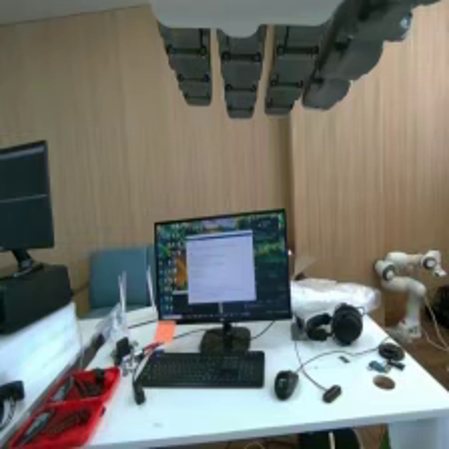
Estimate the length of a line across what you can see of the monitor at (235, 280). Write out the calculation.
Physical span ≈ 54.2 cm
Opposite edges: (156, 286), (288, 277)
Span in the image = √((288 - 156)² + (286 - 277)²) = 132 px
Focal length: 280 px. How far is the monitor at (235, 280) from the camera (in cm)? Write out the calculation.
Distance = focal length × physical span / span in the image = 280 × 54.2 / 132 = 115.0 cm
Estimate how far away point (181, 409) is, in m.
0.823
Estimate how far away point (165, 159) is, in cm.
280.3
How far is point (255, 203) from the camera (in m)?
2.829
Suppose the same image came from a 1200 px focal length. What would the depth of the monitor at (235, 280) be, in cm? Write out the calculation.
Distance = focal length × physical span / span in the image = 1200 × 54.2 / 132 = 492.7 cm
